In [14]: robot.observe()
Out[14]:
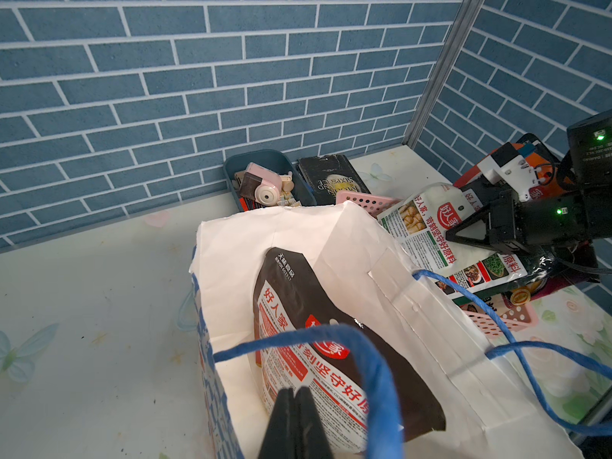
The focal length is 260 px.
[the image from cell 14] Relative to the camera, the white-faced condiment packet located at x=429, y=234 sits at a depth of 44.0 cm.
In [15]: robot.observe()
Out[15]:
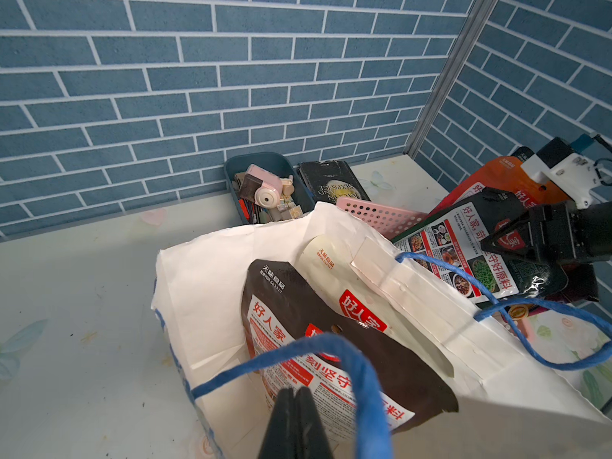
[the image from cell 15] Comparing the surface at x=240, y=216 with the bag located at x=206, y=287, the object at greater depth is the surface at x=240, y=216.
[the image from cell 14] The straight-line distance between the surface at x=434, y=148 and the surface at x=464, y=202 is 51.8 cm.
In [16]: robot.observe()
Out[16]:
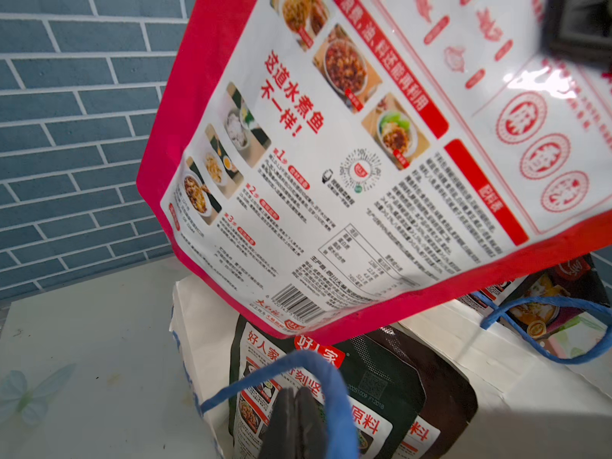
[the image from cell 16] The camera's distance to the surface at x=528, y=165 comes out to 9.4 cm.
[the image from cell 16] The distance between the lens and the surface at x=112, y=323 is 46.0 cm.
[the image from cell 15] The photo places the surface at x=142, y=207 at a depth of 57.8 cm.
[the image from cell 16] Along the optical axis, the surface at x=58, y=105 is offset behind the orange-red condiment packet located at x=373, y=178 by 27.9 cm.
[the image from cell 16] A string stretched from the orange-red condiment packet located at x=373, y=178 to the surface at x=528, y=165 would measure 5.2 cm.
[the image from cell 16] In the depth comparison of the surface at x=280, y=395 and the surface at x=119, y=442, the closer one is the surface at x=280, y=395.
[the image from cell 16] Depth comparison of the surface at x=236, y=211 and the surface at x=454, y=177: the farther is the surface at x=236, y=211.
